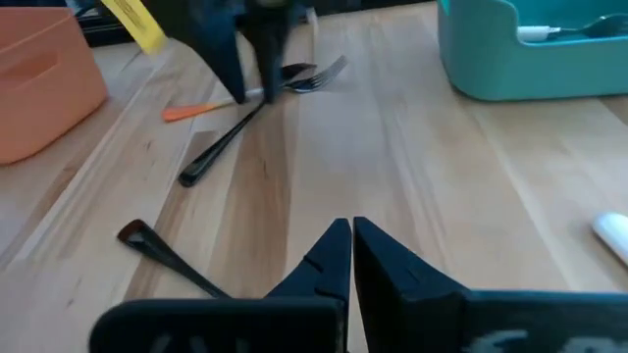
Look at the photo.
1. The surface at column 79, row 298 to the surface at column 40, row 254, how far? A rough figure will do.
approximately 5 cm
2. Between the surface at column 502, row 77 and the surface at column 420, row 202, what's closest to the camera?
the surface at column 420, row 202
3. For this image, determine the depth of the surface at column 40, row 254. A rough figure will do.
approximately 20 cm
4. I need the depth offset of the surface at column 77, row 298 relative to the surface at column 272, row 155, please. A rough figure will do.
approximately -6 cm
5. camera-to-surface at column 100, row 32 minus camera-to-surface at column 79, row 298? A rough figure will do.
approximately 25 cm
